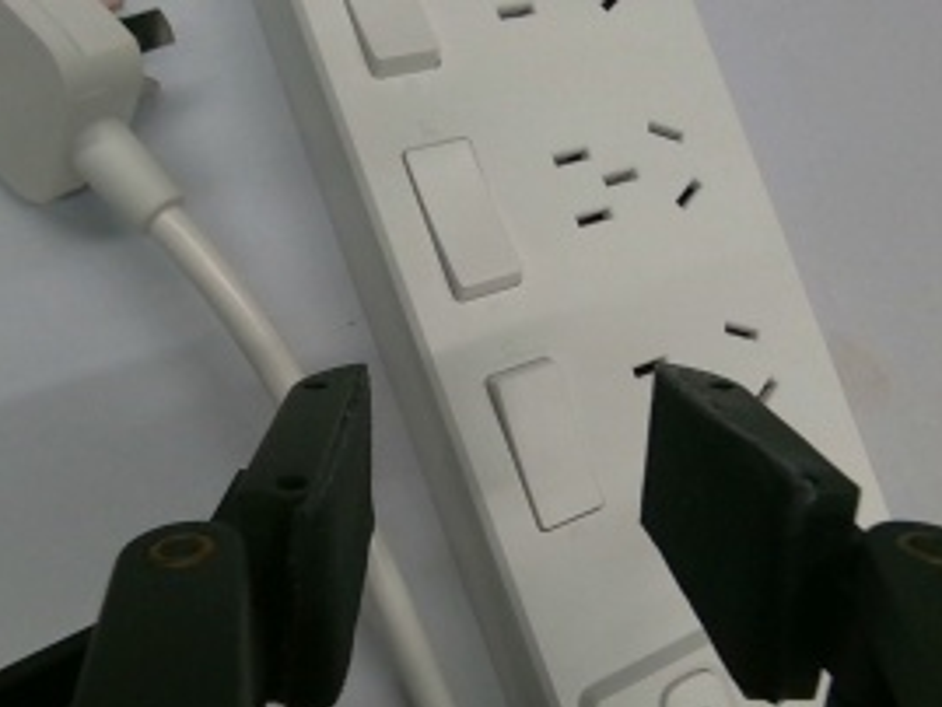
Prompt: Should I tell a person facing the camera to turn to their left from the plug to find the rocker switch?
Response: yes

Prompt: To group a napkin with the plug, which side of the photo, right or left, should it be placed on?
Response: left

